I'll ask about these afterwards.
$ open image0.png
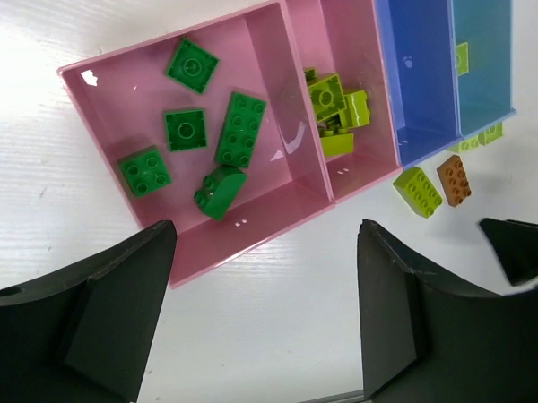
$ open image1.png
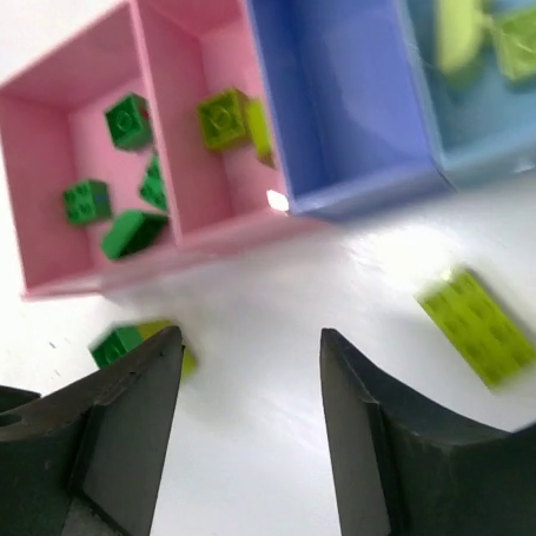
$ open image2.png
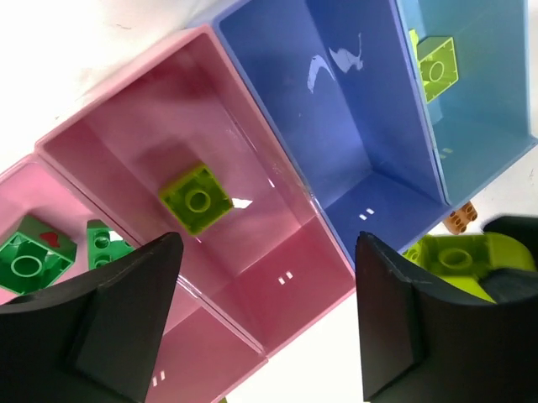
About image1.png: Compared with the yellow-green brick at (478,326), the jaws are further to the left in the image.
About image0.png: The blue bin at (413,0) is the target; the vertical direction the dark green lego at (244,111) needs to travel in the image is up.
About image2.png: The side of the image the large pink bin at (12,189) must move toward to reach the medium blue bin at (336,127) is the right.
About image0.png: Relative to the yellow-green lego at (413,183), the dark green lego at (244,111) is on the left in the image.
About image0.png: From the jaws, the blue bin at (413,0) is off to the right as seen in the photo.
